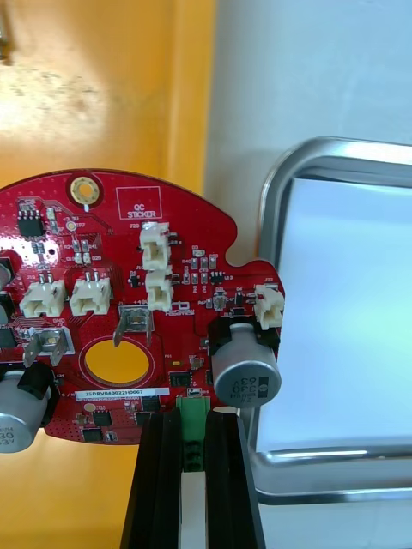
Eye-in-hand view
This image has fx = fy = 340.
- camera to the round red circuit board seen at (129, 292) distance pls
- I'd estimate 0.102 m.
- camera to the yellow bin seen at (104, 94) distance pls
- I'd estimate 0.198 m.
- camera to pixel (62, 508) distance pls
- I'd estimate 0.264 m.
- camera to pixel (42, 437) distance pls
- I'd estimate 0.246 m.
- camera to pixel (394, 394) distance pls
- I'd estimate 0.271 m.
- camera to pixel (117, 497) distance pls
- I'd estimate 0.267 m.
